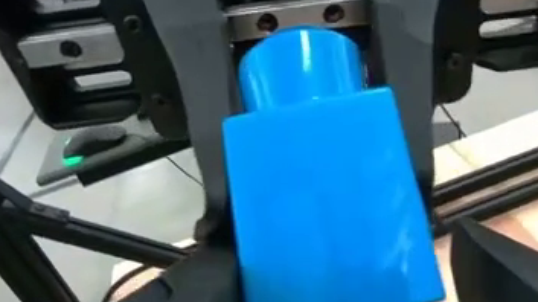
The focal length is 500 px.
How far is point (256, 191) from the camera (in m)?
0.087
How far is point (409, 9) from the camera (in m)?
0.119
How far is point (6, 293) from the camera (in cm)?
214.5
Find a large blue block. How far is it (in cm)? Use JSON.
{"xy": [337, 263], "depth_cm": 8.3}
